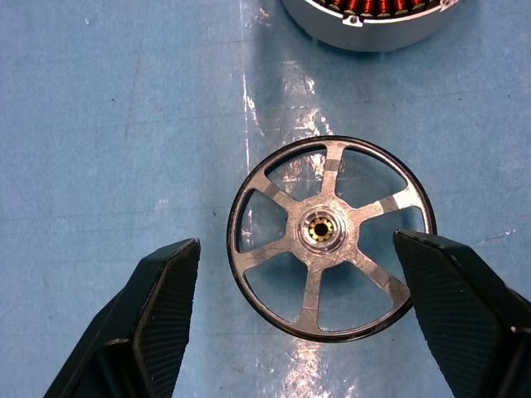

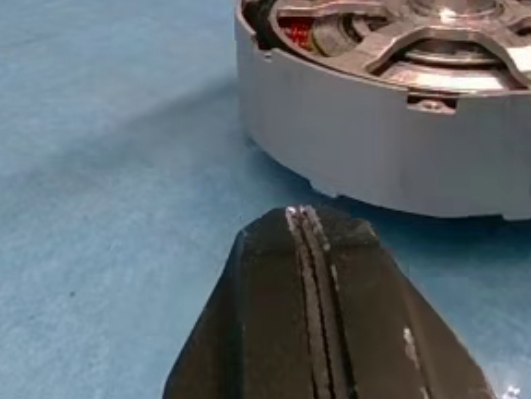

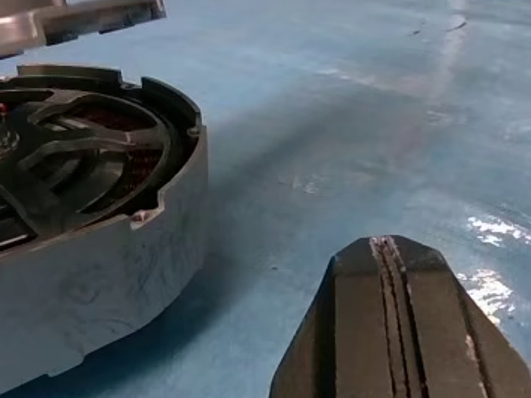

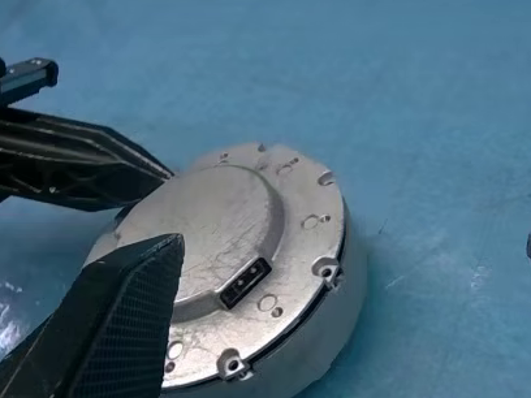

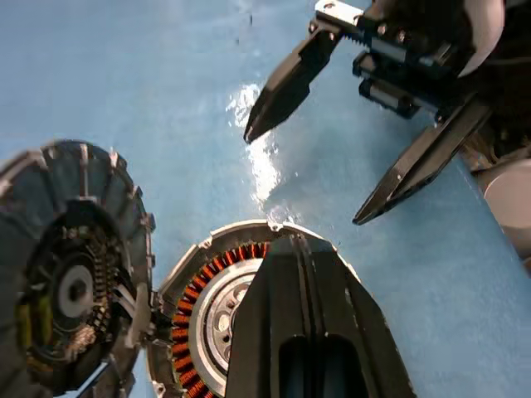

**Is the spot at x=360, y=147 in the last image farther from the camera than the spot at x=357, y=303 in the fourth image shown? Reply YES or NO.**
YES.

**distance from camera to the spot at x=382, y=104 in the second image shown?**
Around 12 cm.

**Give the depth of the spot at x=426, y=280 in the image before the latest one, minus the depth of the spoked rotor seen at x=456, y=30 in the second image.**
3 cm.

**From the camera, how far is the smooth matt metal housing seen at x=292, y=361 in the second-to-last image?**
Around 14 cm.

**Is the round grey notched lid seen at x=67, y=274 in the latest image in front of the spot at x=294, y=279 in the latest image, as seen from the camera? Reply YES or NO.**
NO.

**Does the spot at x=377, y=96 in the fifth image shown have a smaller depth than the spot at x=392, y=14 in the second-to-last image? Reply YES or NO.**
YES.

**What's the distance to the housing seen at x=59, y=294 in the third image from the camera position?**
Around 10 cm.

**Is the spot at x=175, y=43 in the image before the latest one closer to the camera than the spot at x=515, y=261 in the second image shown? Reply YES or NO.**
NO.

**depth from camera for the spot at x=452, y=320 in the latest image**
Around 16 cm.

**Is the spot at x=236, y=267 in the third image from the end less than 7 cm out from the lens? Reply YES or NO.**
NO.

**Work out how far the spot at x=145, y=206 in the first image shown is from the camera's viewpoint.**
Around 17 cm.

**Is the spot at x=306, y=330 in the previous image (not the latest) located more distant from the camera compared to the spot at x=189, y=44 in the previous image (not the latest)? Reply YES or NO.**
NO.

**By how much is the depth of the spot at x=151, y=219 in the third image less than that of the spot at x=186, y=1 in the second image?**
12 cm.

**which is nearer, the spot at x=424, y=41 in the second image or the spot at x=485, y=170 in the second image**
The spot at x=485, y=170 in the second image.

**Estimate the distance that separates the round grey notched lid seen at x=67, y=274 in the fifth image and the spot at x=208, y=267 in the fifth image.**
Around 7 cm.

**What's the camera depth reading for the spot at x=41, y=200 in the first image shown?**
Around 17 cm.

